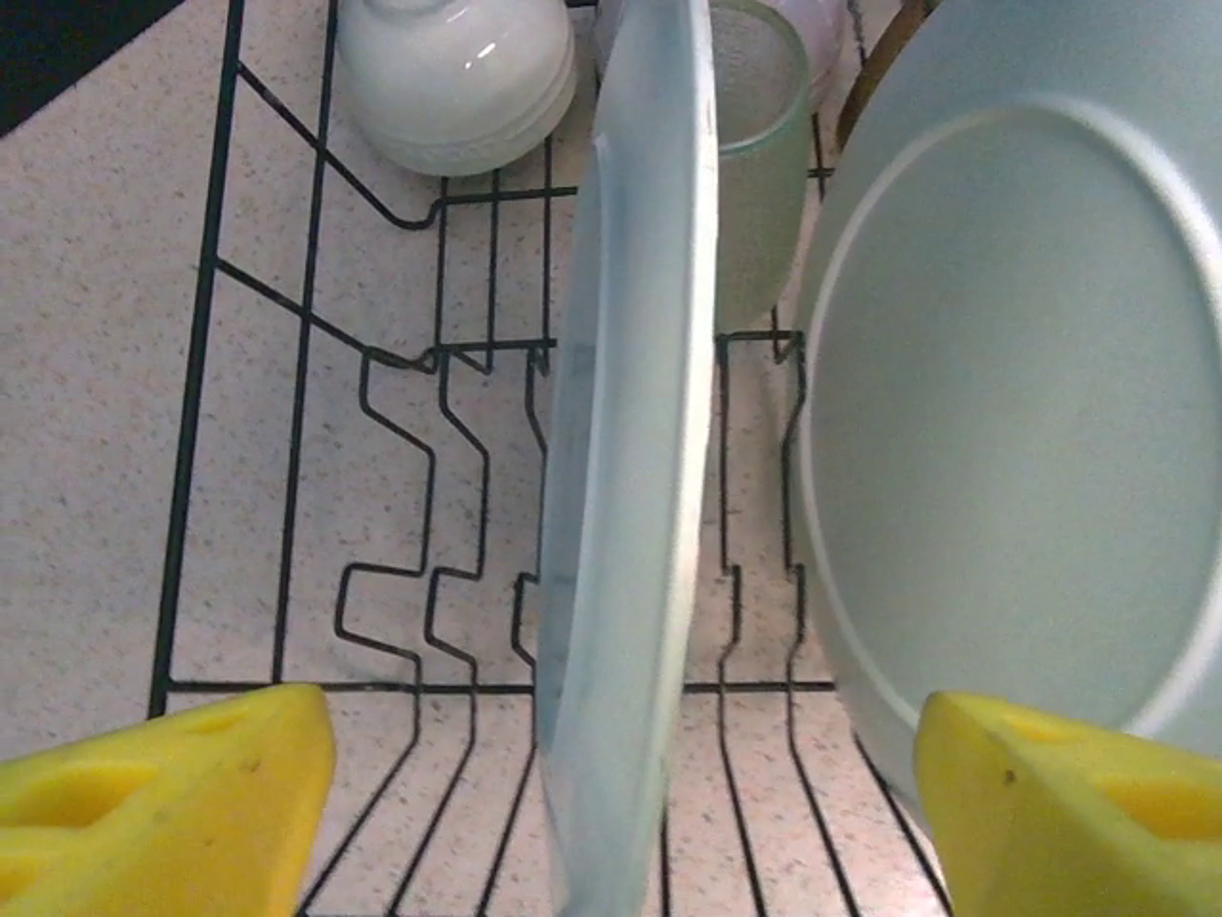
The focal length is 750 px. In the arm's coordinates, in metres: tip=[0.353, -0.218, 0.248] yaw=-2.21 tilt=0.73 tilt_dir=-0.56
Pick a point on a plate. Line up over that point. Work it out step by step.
Plate: at (634, 363)
Spot straight below the gripper: (625, 725)
Gap right in the picture ≈ 0.002 m
Gap up in the picture ≈ 0.051 m
Picture right, in the arm's axes = (cos(yaw), sin(yaw)) = (cos(-2.21), sin(-2.21)) = (-0.597, -0.803)
Picture up, in the arm's axes = (-sin(yaw), cos(yaw)) = (0.803, -0.597)
Move = gap right × picture right + gap up × picture up = 0.002 × (-0.597, -0.803) + 0.051 × (0.803, -0.597) = (0.040, -0.032) m
Target = tip + move = (0.353, -0.218) + (0.040, -0.032) = (0.393, -0.250) m
Distance to move = √(0.040² + (-0.032)²) = 0.051 m
Lined up to begin with (within 0.02 m)? 0.051 ≥ 0.02, so no
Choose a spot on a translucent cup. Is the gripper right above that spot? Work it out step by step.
Translucent cup: at (760, 67)
Spot straight below the gripper: (625, 725)
Gap right in the picture ≈ 0.036 m
Gap up in the picture ≈ 0.180 m
Picture right, in the arm's axes = (cos(yaw), sin(yaw)) = (cos(-2.21), sin(-2.21)) = (-0.597, -0.803)
Picture up, in the arm's axes = (-sin(yaw), cos(yaw)) = (0.803, -0.597)
Move = gap right × picture right + gap up × picture up = 0.036 × (-0.597, -0.803) + 0.180 × (0.803, -0.597) = (0.123, -0.136) m
Target = tip + move = (0.353, -0.218) + (0.123, -0.136) = (0.476, -0.354) m
Distance to move = √(0.123² + (-0.136)²) = 0.183 m
Lined up (within 0.02 m)? 0.183 ≥ 0.02, so no
